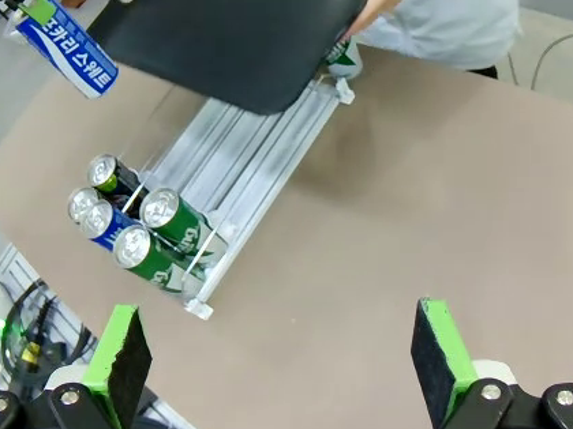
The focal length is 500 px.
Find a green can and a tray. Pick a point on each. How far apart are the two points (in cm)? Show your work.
Green can: pixel (164, 211), depth ≈ 54.3 cm
Tray: pixel (243, 11), depth ≈ 57.6 cm
Difference in the image plane ≈ 25.0 cm
Depth difference = 57.6 − 54.3 = 3.3 cm
Distance = √(difference in the image plane² + depth difference²) = √(25.0² + 3.3²) = 25.2 cm
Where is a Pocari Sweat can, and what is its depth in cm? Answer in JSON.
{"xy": [47, 25], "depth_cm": 43.5}
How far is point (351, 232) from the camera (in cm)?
60.9
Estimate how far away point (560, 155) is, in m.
0.56
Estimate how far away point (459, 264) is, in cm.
54.0
